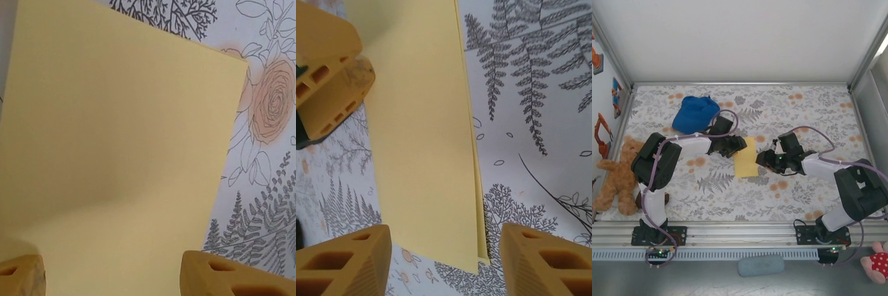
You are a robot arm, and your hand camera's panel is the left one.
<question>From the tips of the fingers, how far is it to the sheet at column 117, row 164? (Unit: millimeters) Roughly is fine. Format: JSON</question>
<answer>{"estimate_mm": 31}</answer>
